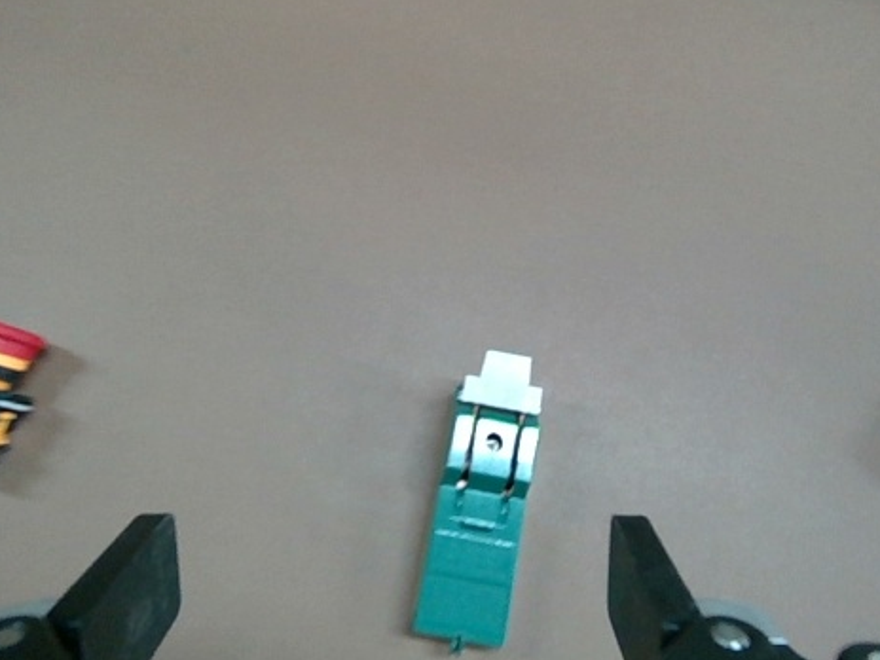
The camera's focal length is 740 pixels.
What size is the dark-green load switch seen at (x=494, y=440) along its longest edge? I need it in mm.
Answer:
141 millimeters
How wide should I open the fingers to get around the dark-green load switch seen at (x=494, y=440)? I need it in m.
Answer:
0.043 meters
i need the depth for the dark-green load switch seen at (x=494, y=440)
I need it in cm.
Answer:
35.4 centimeters
